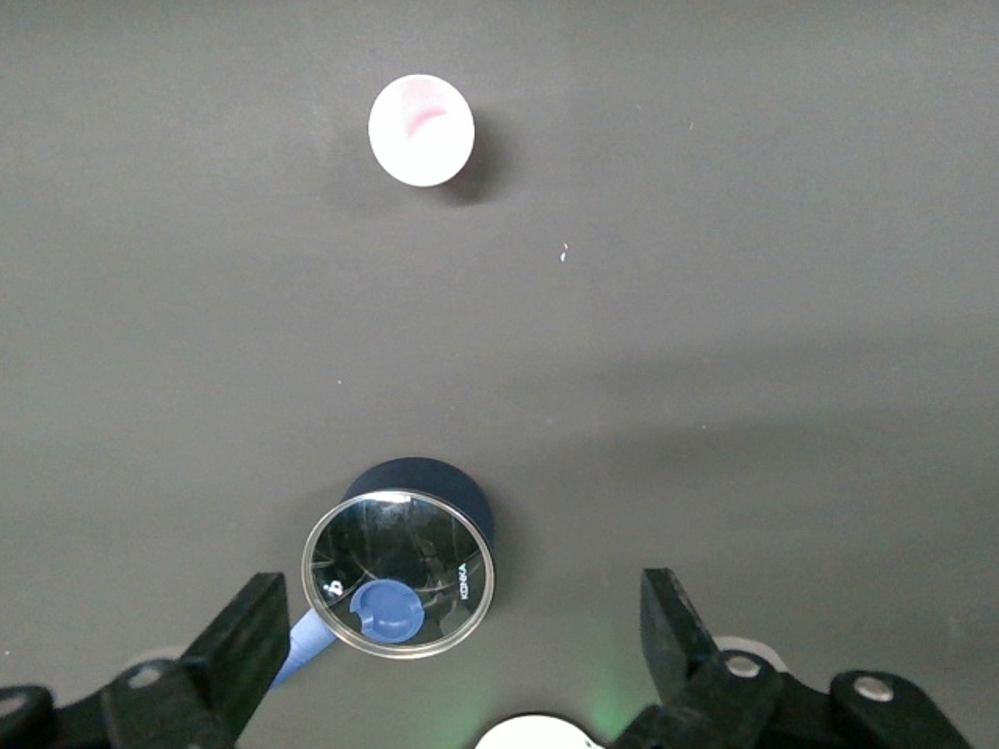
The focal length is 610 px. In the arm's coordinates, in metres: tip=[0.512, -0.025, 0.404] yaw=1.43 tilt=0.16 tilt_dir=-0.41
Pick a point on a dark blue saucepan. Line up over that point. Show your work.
Dark blue saucepan: at (409, 562)
Going straight down, the gripper lands at: (511, 343)
Offset right in the image ≈ -0.090 m
Offset up in the image ≈ -0.180 m
Image right, in the arm's axes = (cos(yaw), sin(yaw)) = (cos(1.43), sin(1.43)) = (0.140, 0.990)
Image up, in the arm's axes = (-sin(yaw), cos(yaw)) = (-0.990, 0.140)
Move = offset right × image right + offset up × image up = -0.090 × (0.140, 0.990) + (-0.180) × (-0.990, 0.140) = (0.166, -0.114) m
Target = tip + move = (0.512, -0.025) + (0.166, -0.114) = (0.678, -0.139) m
Length of the move = √(0.166² + (-0.114)²) = 0.201 m
Lined up to begin with (within 0.02 m)? 0.201 ≥ 0.02, so no
